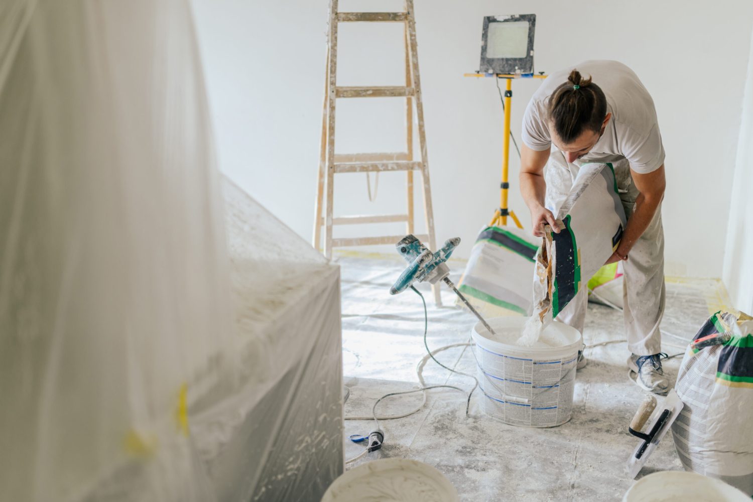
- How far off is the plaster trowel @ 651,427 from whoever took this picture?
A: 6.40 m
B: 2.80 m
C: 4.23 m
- B
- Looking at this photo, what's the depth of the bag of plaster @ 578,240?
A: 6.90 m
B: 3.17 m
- B
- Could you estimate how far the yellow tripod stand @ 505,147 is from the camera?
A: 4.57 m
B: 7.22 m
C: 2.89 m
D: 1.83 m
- A
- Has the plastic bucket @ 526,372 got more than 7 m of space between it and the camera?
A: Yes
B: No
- B
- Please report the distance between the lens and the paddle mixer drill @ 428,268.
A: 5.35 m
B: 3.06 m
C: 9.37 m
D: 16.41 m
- B
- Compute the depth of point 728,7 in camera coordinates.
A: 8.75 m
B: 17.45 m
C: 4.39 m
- C
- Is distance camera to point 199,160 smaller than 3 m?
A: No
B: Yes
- B
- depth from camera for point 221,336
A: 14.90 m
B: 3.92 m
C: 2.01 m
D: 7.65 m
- C
